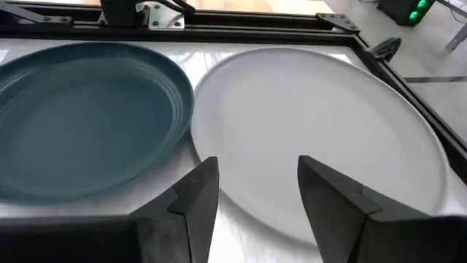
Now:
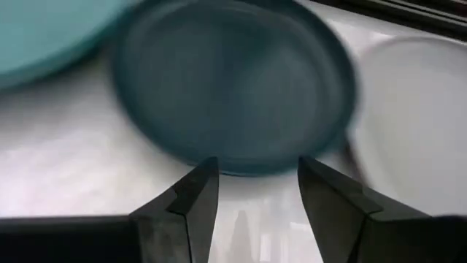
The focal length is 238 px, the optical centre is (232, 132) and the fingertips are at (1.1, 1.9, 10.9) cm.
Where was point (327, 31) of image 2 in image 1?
[170, 63]
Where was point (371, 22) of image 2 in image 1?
[215, 47]
